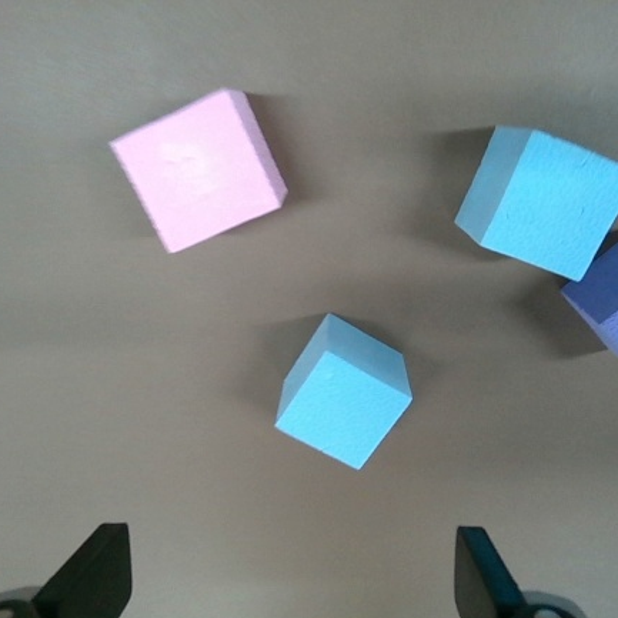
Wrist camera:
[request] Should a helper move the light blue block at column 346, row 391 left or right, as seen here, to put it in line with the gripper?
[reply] left
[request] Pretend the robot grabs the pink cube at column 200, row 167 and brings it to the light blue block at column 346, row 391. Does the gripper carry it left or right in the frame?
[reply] right
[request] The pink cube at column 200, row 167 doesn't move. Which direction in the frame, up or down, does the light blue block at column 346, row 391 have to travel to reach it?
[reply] up
